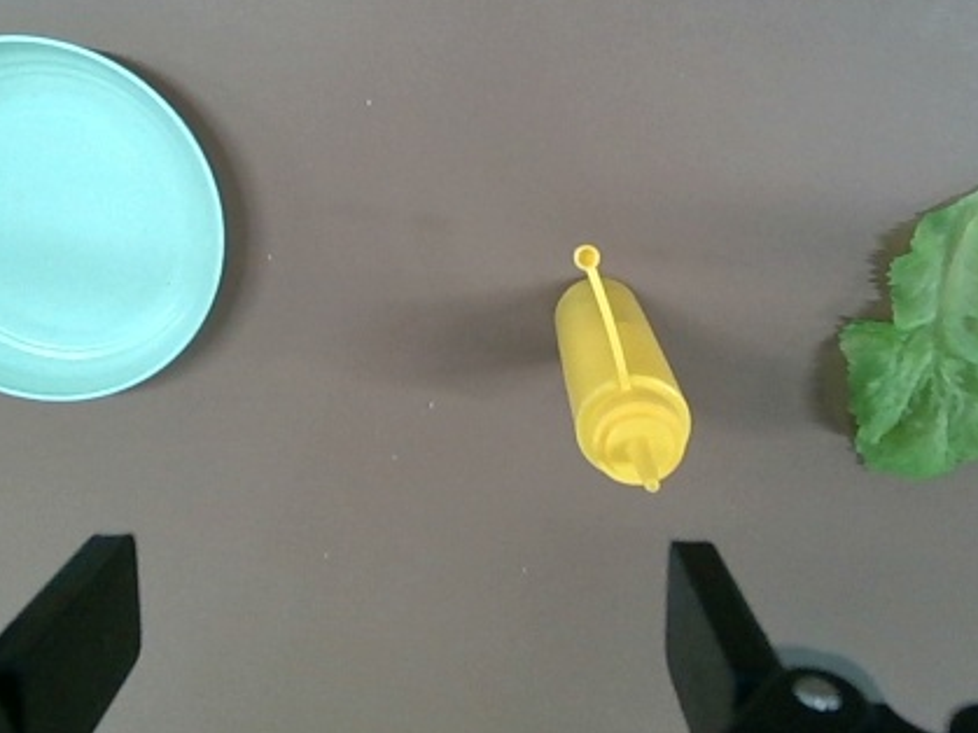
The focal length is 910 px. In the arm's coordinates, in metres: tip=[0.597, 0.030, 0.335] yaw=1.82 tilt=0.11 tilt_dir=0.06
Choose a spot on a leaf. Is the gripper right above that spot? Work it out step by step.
Leaf: at (944, 379)
Where the gripper would land: (456, 205)
Gap right in the picture ≈ 0.272 m
Gap up in the picture ≈ -0.101 m
Picture right, in the arm's axes = (cos(yaw), sin(yaw)) = (cos(1.82), sin(1.82)) = (-0.247, 0.969)
Picture up, in the arm's axes = (-sin(yaw), cos(yaw)) = (-0.969, -0.247)
Move = gap right × picture right + gap up × picture up = 0.272 × (-0.247, 0.969) + (-0.101) × (-0.969, -0.247) = (0.031, 0.289) m
New position = tip + move = (0.597, 0.030) + (0.031, 0.289) = (0.628, 0.319) m
Length of the move = √(0.031² + 0.289²) = 0.291 m
Lined up (within 0.02 m)? 0.291 ≥ 0.02, so no
